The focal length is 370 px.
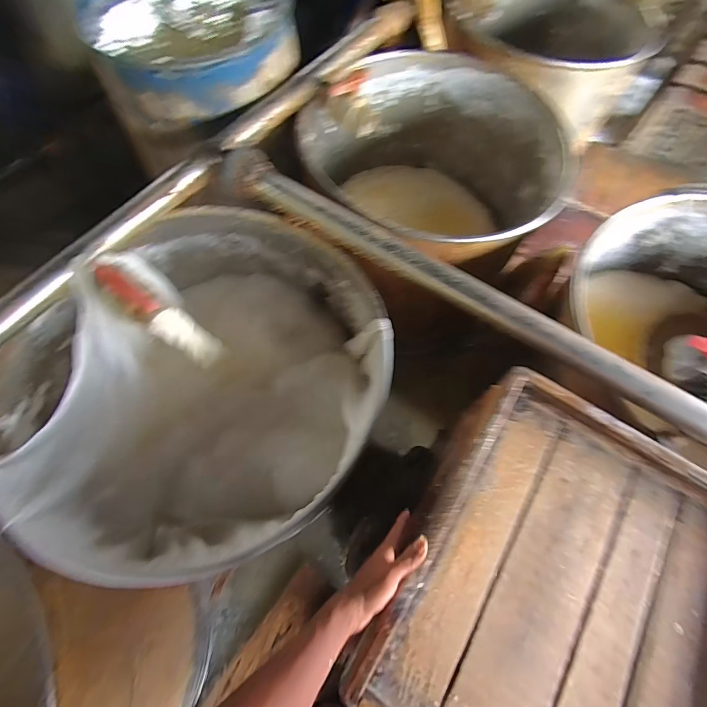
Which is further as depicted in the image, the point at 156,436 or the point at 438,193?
the point at 438,193

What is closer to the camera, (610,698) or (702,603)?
(610,698)

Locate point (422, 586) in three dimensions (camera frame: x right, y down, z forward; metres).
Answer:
(0.096, 0.326, 0.513)

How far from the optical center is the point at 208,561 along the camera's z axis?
1.990 ft

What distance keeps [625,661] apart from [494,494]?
0.252 meters

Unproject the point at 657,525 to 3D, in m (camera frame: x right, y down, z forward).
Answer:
(0.466, 0.263, 0.562)

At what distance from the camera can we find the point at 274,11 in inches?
40.14

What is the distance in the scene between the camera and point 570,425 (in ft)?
2.029

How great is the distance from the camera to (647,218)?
1004 millimetres

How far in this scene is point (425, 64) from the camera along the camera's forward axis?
1.274m

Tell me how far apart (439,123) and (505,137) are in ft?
1.021

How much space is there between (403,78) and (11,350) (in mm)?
1436

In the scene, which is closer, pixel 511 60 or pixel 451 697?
pixel 451 697

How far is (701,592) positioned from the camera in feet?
1.739

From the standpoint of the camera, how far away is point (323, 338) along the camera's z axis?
1052 millimetres

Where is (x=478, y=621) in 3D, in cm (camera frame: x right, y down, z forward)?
(17.1, 36.7, 50.2)

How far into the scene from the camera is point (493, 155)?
1378 mm

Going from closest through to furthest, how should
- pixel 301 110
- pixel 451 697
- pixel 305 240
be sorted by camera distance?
pixel 451 697 < pixel 305 240 < pixel 301 110

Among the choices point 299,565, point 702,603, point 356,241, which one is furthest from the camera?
point 299,565

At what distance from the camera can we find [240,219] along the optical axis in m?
0.893

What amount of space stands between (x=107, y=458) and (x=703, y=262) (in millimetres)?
1730

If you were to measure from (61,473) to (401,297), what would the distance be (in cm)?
107.0

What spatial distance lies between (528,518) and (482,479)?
8.4 centimetres
